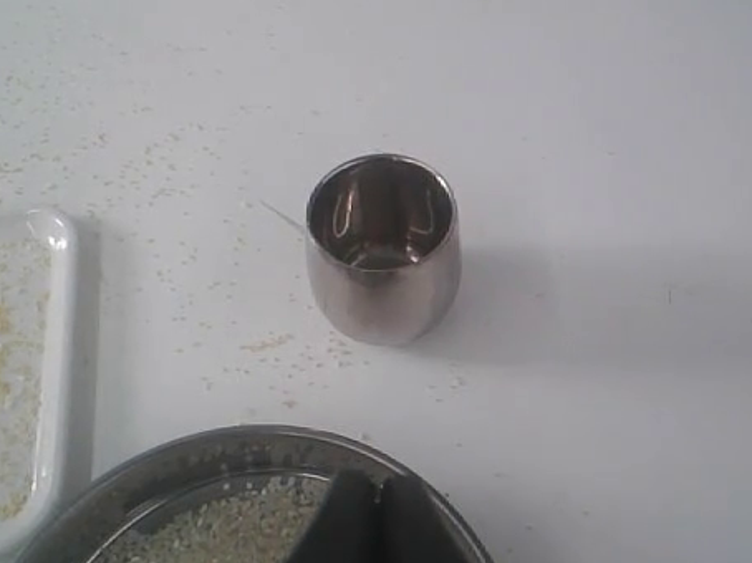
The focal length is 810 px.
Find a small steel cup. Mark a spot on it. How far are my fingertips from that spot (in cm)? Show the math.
Where the fingertips would meet: pixel (376, 541), depth ≈ 12.0 cm
Small steel cup: pixel (380, 216), depth ≈ 40.7 cm
Ahead = object depth − fingertip depth = 40.7 − 12.0 = 28.7 cm
Right of the fingertips ≈ 0.0 cm
Down from the fingertips ≈ -8.6 cm
Distance = √(ahead² + right² + down²) = √(28.7² + 0.0² + (-8.6)²) = 30.0 cm
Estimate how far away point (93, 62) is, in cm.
54.1
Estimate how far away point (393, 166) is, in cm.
37.9
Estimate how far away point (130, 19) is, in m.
0.561
